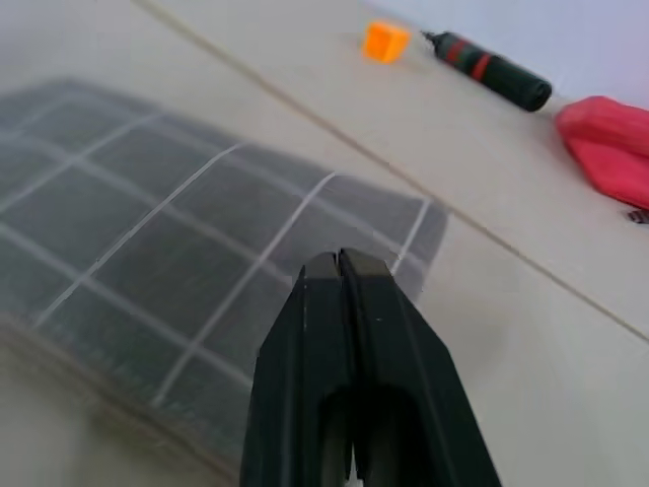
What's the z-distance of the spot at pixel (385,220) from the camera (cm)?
Along the camera's viewing axis, the spot at pixel (385,220) is 16.6 cm out.
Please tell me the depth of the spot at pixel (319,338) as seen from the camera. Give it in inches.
The spot at pixel (319,338) is at a depth of 2.4 in.
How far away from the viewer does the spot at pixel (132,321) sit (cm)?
The depth of the spot at pixel (132,321) is 11.4 cm.
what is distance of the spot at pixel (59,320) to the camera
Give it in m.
The range from the camera to the spot at pixel (59,320) is 0.111 m.
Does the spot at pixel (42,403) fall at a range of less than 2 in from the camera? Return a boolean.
false
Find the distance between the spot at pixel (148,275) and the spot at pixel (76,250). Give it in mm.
A string stretched from the spot at pixel (148,275) to the spot at pixel (76,250) would measure 26 mm.
